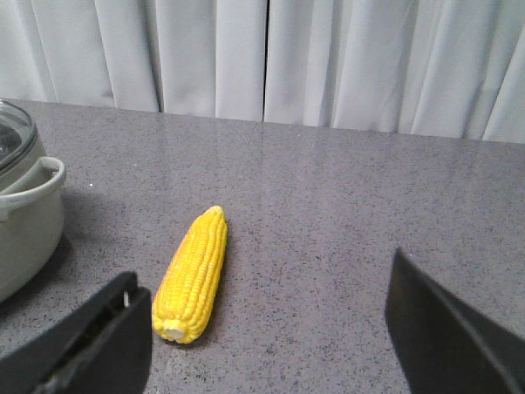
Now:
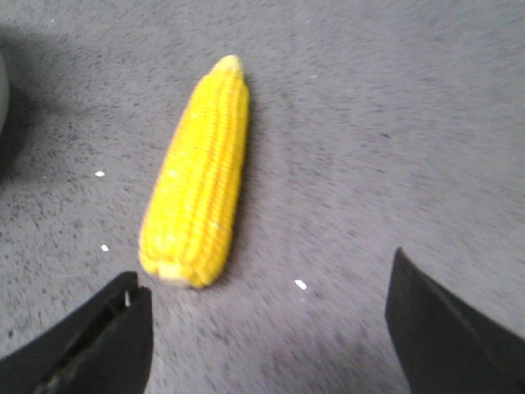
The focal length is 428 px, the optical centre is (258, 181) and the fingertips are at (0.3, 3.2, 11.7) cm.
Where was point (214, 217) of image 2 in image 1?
[203, 292]
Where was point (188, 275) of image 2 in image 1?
[183, 328]
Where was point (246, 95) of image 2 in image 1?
[226, 228]
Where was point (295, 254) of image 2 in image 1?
[254, 327]
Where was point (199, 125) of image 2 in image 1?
[195, 240]
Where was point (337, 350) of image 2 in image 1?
[281, 385]
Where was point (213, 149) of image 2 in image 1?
[204, 254]
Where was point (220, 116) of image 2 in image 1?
[209, 236]
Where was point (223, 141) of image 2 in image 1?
[211, 250]
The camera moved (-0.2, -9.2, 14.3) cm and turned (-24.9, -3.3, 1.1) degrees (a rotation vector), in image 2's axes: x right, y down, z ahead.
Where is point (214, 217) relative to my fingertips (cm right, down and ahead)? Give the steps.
In image 1: (203, 292)
Lens distortion: small
With the camera's turn undone = (203, 292) rotated by (24.9, 3.3, -1.1) degrees = (229, 103)
Disparity in y = 103 - 217 = -114 px
Pixels from centre = 103 - 181 = -78 px
Depth = (focal length × move down - pixels from centre × move ahead) / disparity = (428 × (-9.2) - (-78) × 14.3) / (-114) = (-3937.6 - (-1115.4)) / (-114) = -2822.2 / (-114) = 24.8 cm
Right of the camera = (x - centre x) × depth / focal length = (214 - 258) × 24.8 / 428 = -2.5 cm
Down from the camera = (y - centre y) × depth / focal length = (217 - 181) × 24.8 / 428 = 2.1 cm
From the fingertips = (right, down, depth) - fingertips = (-2.5, 2.1, 24.8) - (0.3, 3.2, 11.7) = (-2.8, -1.1, 13.1) cm
Between the fingers? no
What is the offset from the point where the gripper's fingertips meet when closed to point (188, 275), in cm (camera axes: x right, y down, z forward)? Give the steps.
In image 1: (183, 328)
Lens distortion: small
With the camera's turn undone = (183, 328) rotated by (24.9, 3.3, -1.1) degrees = (213, 137)
Disparity in y = 137 - 275 = -138 px
Pixels from centre = 137 - 181 = -44 px
Depth = (focal length × move down - pixels from centre × move ahead) / disparity = (428 × (-9.2) - (-44) × 14.3) / (-138) = (-3937.6 - (-629.2)) / (-138) = -3308.4 / (-138) = 24.0 cm
Right of the camera = (x - centre x) × depth / focal length = (188 - 258) × 24.0 / 428 = -3.9 cm
Down from the camera = (y - centre y) × depth / focal length = (275 - 181) × 24.0 / 428 = 5.3 cm
From the fingertips = (right, down, depth) - fingertips = (-3.9, 5.3, 24.0) - (0.3, 3.2, 11.7) = (-4.2, 2.1, 12.3) cm
Between the fingers? no
